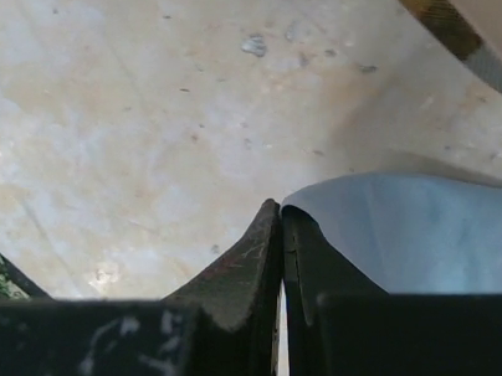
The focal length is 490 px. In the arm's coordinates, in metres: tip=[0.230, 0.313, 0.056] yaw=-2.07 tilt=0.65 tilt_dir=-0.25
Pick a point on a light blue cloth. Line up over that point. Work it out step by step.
Light blue cloth: pixel (449, 237)
Going straight down, the gripper lands at: (310, 164)
Gap right in the image ≈ 0.054 m
Gap up in the image ≈ -0.022 m
Image right, in the arm's axes = (cos(yaw), sin(yaw)) = (cos(-2.07), sin(-2.07)) = (-0.479, -0.878)
Image up, in the arm's axes = (-sin(yaw), cos(yaw)) = (0.878, -0.479)
Move = gap right × image right + gap up × image up = 0.054 × (-0.479, -0.878) + (-0.022) × (0.878, -0.479) = (-0.045, -0.037) m
Target = tip + move = (0.230, 0.313) + (-0.045, -0.037) = (0.185, 0.276) m
Length of the move = √((-0.045)² + (-0.037)²) = 0.058 m
Lined up before moving (within 0.02 m)? 0.058 ≥ 0.02, so no
